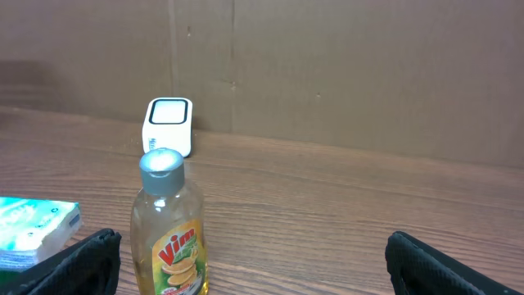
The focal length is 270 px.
The Euclidean distance from the gripper fingertips to the bottle is 13.6 centimetres.
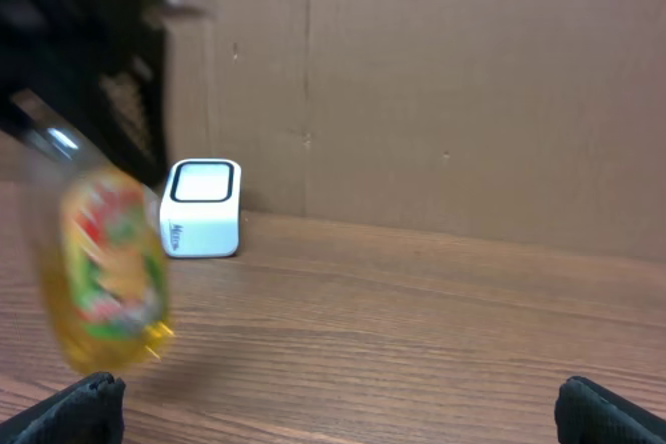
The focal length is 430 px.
The Euclidean distance from the gripper fingertips to the bottle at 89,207 is 17.3 centimetres.
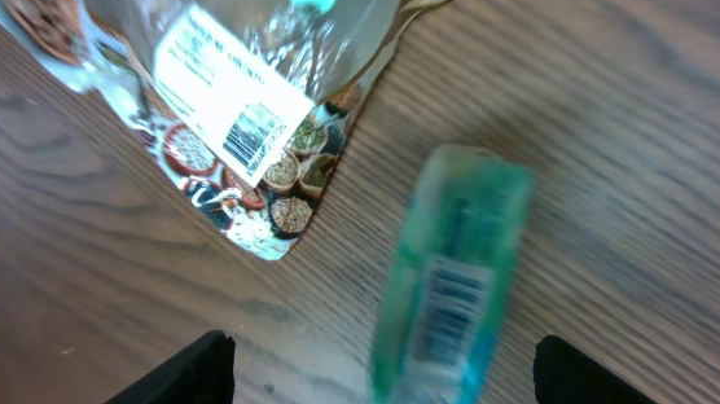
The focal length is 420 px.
The Euclidean distance from the gripper fingertips to the white label at 227,93 is 9.6 centimetres.
